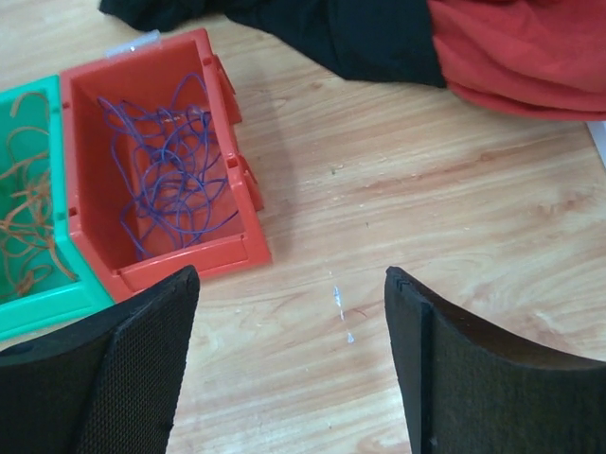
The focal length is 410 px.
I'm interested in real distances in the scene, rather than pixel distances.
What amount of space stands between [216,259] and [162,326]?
18.2 centimetres

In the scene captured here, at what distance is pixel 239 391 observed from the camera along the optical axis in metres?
0.30

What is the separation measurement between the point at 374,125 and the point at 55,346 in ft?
1.02

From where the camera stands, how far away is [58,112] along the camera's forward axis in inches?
11.89

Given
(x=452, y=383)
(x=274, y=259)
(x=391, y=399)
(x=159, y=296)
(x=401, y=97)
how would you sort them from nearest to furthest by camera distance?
(x=452, y=383) → (x=159, y=296) → (x=391, y=399) → (x=274, y=259) → (x=401, y=97)

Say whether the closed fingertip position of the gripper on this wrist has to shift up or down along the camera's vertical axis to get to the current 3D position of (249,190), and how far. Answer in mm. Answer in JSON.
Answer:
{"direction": "up", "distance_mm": 44}

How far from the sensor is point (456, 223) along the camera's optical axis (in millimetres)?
311

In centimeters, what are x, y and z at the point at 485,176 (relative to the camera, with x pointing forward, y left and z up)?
(31.9, -14.5, 4.0)

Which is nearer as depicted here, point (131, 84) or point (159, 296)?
point (159, 296)

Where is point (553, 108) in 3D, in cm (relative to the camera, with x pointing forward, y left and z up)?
(25.5, -16.0, 7.6)

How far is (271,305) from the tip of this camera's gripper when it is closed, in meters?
0.17

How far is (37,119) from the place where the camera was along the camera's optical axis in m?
0.34

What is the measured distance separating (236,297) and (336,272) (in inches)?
3.18

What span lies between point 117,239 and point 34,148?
0.14 m

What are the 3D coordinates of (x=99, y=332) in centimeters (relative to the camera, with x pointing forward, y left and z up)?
(8.5, 4.3, -2.2)

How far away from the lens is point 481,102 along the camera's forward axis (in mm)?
301

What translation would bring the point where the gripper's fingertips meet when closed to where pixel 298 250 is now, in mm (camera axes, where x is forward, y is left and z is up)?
(174, 0, 0)

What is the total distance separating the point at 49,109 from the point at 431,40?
0.949ft

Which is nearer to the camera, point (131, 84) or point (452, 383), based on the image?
point (452, 383)

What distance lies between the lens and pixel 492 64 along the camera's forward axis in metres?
0.26

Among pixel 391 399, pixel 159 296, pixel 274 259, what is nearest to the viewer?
pixel 159 296

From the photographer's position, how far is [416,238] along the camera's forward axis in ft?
1.02

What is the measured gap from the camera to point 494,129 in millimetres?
330

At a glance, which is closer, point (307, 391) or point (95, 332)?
point (95, 332)

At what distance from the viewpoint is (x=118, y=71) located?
1.034 ft

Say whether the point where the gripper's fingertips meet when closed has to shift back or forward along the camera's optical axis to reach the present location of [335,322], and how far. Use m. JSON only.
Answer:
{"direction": "forward", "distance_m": 0.153}

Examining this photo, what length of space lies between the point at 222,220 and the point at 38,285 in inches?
6.51
